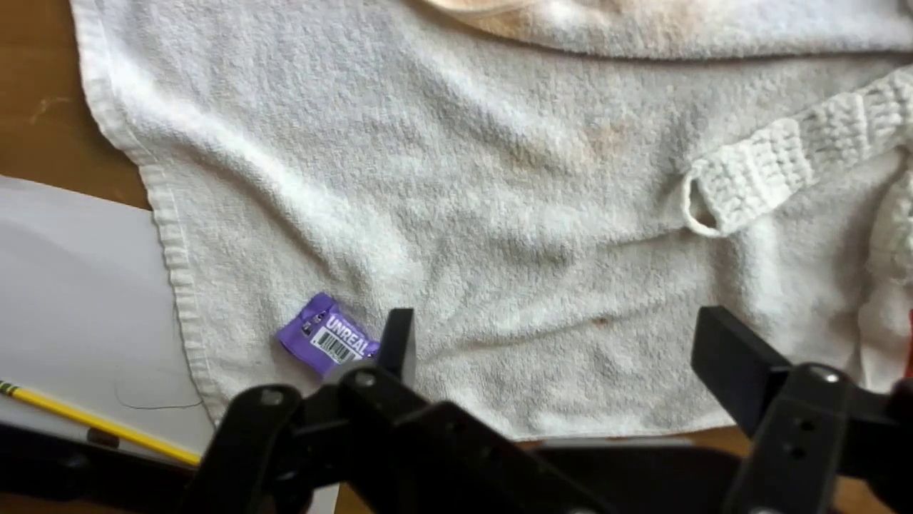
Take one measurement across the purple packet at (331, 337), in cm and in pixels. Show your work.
Physical size ~ 4.1 cm
Opposite edges: (306, 364), (350, 319)
Size in the image = sqrt((350 - 306)**2 + (364 - 319)**2) = 63 px
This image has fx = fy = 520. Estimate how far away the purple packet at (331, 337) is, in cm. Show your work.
Depth = focal length * physical size / size in the image = 520 * 4.1 / 63 = 33.8 cm
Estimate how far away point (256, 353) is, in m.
0.37
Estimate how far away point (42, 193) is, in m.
0.34
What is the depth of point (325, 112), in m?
0.32
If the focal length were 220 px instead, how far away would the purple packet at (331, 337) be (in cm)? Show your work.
Depth = focal length * physical size / size in the image = 220 * 4.1 / 63 = 14.3 cm
